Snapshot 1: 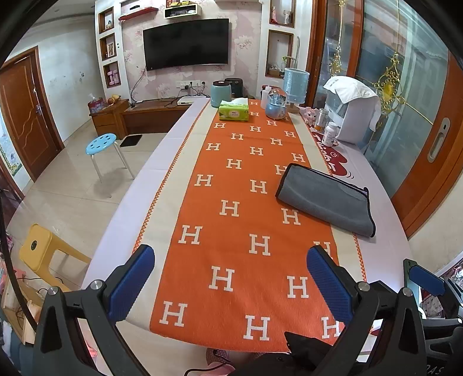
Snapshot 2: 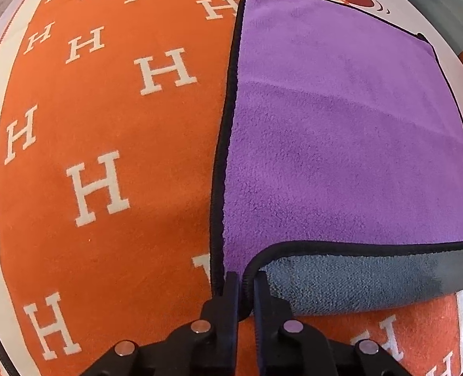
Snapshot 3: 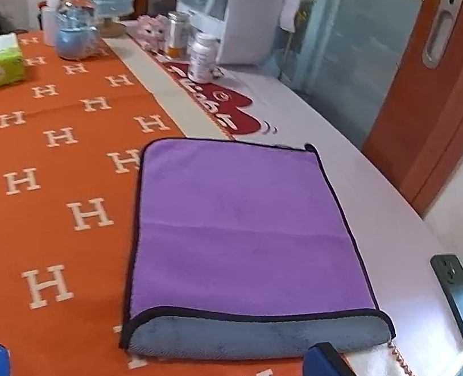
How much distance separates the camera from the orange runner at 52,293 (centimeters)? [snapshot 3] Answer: about 30.5 centimeters
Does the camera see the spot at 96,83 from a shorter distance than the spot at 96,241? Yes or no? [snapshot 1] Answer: no
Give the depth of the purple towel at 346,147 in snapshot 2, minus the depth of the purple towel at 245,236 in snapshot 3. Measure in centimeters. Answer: -25.4 centimeters
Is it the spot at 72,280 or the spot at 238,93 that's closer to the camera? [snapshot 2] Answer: the spot at 72,280
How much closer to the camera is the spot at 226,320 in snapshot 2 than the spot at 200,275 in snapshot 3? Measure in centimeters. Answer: 28.5 centimeters
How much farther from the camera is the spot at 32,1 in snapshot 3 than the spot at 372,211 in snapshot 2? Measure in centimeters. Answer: 150.8 centimeters
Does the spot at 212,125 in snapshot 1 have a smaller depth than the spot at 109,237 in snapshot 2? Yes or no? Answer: no
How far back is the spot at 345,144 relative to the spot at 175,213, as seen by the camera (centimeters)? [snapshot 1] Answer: about 30.6 centimeters
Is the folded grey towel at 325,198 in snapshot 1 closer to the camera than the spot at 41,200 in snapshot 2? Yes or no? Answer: no
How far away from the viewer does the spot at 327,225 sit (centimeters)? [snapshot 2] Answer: about 14.2 centimeters
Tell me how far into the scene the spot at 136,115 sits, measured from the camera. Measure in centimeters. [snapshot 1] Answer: about 207.2 centimeters
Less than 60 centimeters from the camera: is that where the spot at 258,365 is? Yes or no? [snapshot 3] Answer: yes
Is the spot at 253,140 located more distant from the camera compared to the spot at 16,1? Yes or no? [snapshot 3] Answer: no
